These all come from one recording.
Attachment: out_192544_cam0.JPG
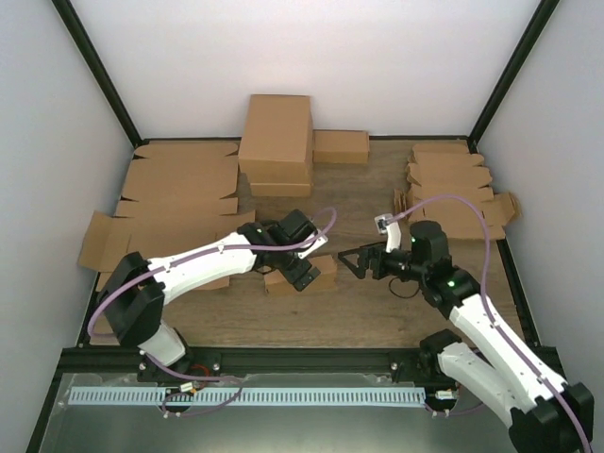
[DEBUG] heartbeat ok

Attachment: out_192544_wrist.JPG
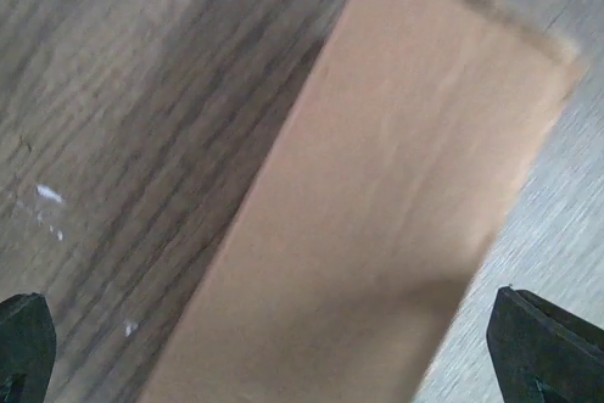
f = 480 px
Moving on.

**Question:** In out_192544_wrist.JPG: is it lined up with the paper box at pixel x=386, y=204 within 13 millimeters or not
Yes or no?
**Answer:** no

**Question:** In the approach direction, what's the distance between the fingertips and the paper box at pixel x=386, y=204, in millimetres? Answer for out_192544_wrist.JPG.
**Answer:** 16

